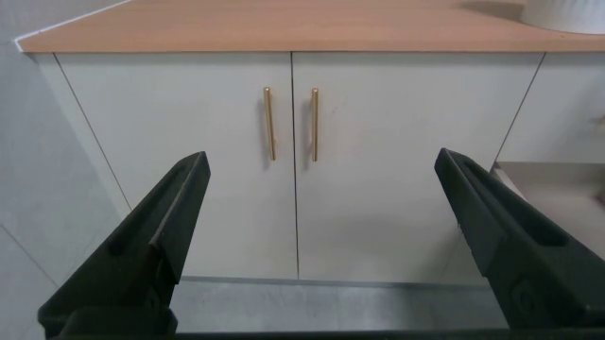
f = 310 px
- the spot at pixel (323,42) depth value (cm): 46.5
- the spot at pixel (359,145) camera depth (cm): 58.6
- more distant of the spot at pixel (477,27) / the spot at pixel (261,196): spot at pixel (261,196)
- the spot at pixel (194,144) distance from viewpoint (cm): 59.9
